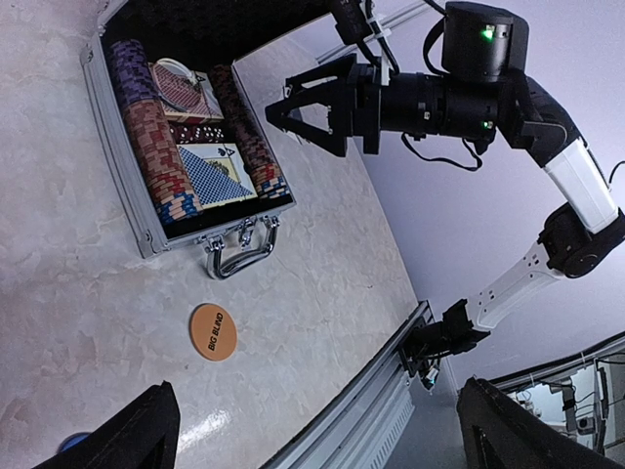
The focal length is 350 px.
1. Moving forward 40 centimetres along where it's aimed, does the hand stay short of the case handle at (218, 269)?
no
2. Moving forward 33 centimetres along where it's aimed, does the hand stay short of the orange disc at (213, 329)?
no
3. Side of the orange disc at (213, 329) with respect to the end effector: left or right? Answer in a sentence.
Measured against the claw, the orange disc at (213, 329) lies left.
4. Is the case handle at (218, 269) on the left or right of the gripper as seen in the photo? Answer in a sentence.
Relative to the end effector, the case handle at (218, 269) falls on the left.
